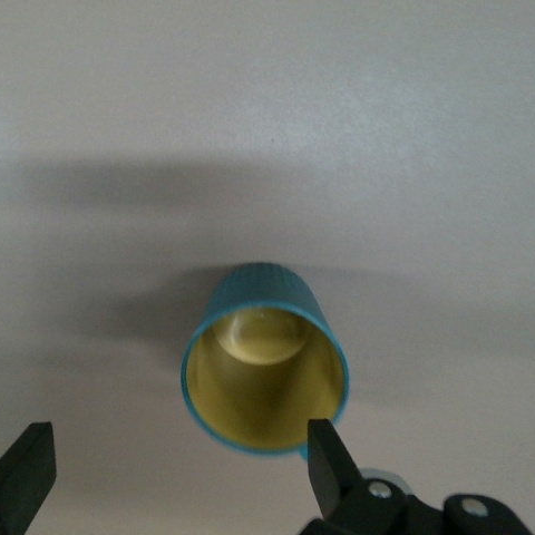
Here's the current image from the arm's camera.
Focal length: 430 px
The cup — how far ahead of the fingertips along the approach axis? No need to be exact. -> 0.14 m forward.
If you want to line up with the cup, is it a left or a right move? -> For the cup, it's right.
